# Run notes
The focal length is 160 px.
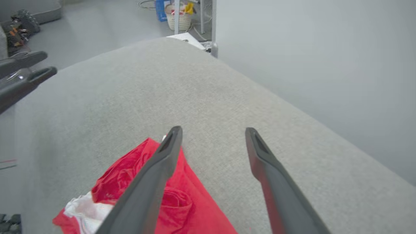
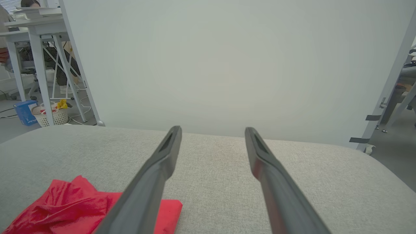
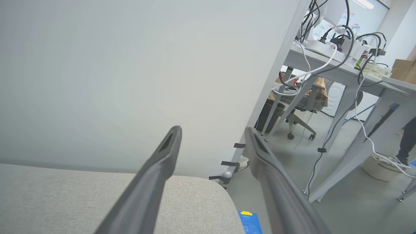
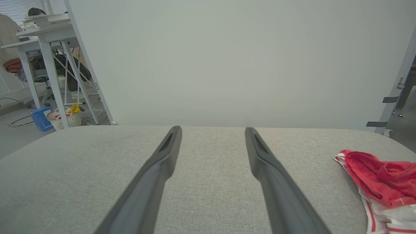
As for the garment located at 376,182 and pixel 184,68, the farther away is pixel 184,68.
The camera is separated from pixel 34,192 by 293 millimeters.
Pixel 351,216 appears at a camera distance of 202 millimeters.
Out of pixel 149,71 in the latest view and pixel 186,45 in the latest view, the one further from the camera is pixel 149,71 in the latest view.
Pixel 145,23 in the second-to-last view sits 369 millimeters from the camera.
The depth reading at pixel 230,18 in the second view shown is 494 millimeters.
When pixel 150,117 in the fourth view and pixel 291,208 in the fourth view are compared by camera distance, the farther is pixel 150,117 in the fourth view.
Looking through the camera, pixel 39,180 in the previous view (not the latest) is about 296 millimeters away.
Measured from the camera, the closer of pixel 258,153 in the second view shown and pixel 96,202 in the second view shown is pixel 258,153 in the second view shown.
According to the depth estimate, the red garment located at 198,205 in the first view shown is 186 millimeters from the camera.
